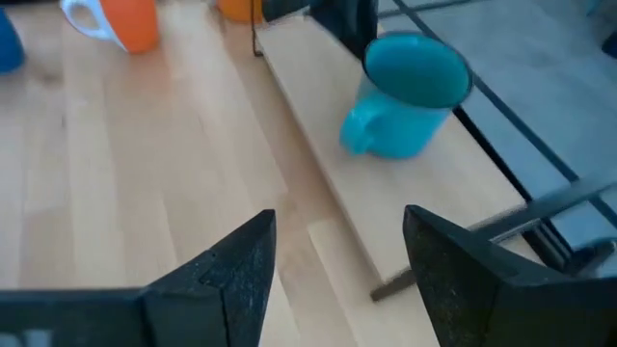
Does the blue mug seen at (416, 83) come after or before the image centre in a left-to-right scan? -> After.
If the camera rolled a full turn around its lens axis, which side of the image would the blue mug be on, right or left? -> Right.
